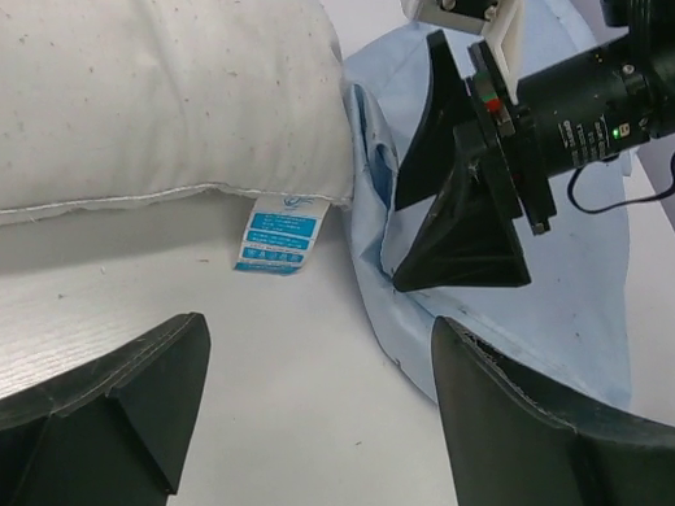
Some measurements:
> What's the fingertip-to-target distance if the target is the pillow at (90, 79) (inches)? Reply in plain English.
The distance separating the pillow at (90, 79) from the fingertips is 5.8 in.
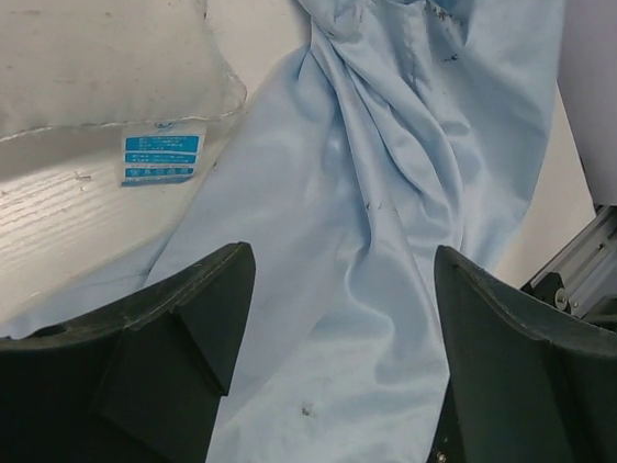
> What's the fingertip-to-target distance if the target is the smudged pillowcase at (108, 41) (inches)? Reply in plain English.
The distance separating the smudged pillowcase at (108, 41) from the fingertips is 5.4 in.
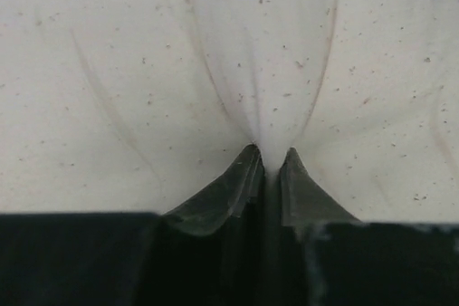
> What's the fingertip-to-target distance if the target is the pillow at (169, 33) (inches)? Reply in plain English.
The distance separating the pillow at (169, 33) from the fingertips is 3.1 in.
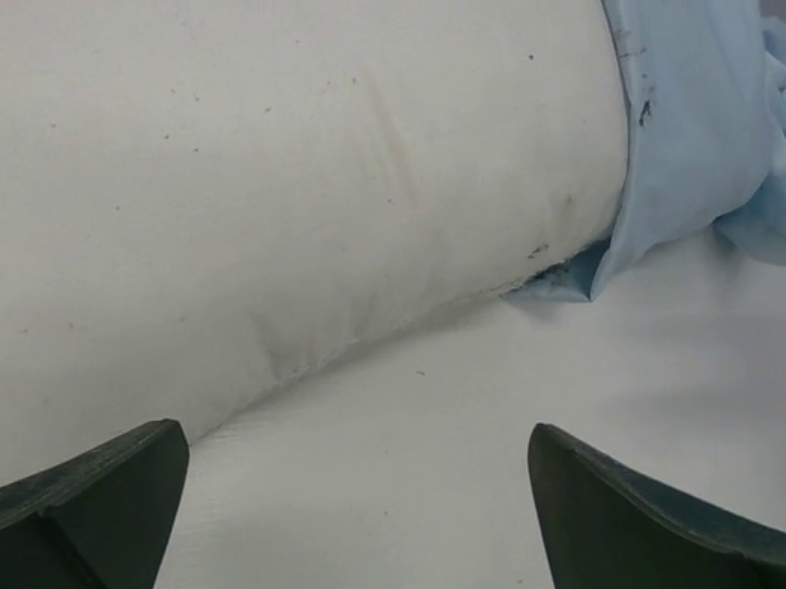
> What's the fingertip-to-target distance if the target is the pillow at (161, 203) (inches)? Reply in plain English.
The distance separating the pillow at (161, 203) from the fingertips is 4.2 in.
